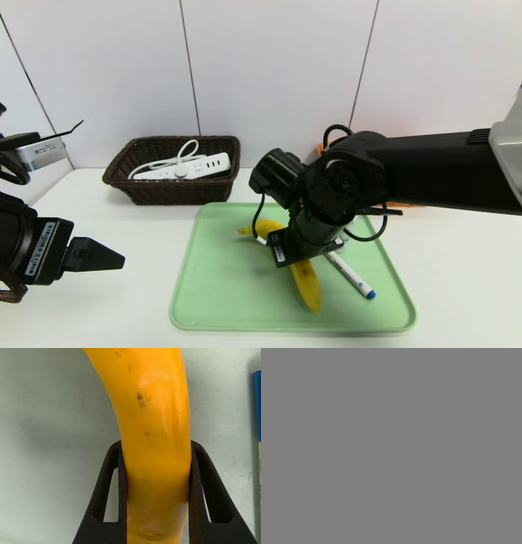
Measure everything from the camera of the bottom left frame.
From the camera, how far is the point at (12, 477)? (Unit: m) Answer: About 0.147 meters
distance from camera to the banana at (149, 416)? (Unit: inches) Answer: About 3.5 inches
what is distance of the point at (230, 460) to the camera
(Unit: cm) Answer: About 14.4 centimeters
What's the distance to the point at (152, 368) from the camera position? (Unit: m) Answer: About 0.083 meters
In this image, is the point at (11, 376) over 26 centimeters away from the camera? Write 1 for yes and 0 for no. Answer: 0
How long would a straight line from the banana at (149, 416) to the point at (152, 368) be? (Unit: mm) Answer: About 17 millimeters
